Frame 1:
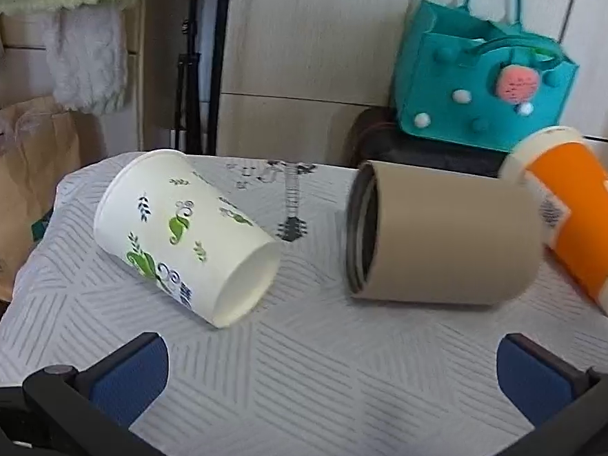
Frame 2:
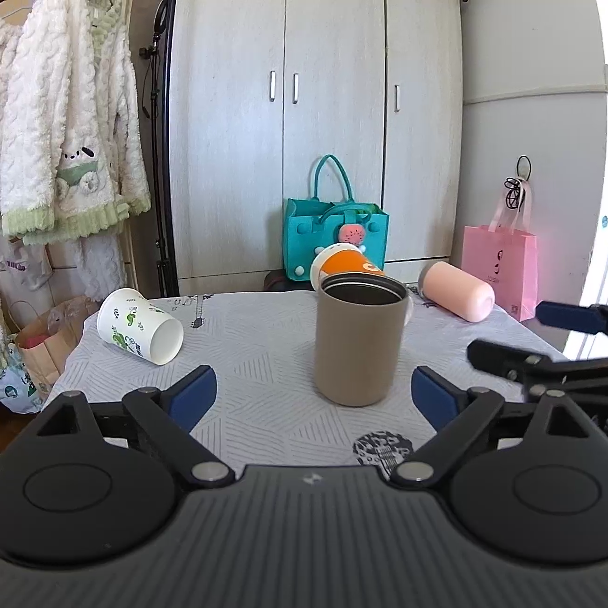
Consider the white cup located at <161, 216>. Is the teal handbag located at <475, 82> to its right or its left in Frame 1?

right

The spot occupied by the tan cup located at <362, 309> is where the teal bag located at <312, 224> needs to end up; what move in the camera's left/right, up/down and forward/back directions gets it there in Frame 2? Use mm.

right 32, down 185, back 661

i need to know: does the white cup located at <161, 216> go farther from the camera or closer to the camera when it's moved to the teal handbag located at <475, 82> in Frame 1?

farther

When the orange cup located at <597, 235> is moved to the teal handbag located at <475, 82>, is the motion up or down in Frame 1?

up

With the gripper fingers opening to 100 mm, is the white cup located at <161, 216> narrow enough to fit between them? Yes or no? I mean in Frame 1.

Yes

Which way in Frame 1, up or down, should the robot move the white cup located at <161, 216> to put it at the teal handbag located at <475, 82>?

up

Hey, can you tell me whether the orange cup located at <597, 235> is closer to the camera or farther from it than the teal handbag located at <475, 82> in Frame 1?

closer

